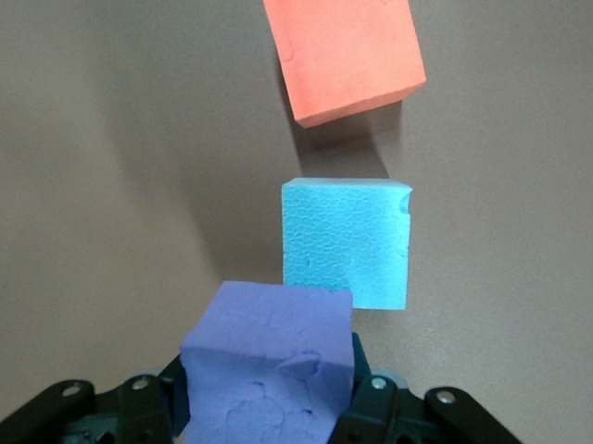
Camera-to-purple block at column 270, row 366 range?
4.8 in
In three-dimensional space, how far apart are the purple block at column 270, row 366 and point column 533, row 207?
7.3 in
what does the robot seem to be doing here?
picking up or placing foam blocks
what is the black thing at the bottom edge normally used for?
gripping and holding objects
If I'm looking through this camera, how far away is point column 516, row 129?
8.1 in
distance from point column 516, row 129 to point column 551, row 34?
2.1 in
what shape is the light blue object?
roughly a cube
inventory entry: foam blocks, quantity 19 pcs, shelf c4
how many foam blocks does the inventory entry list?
the entry lists 19 pcs of foam blocks.
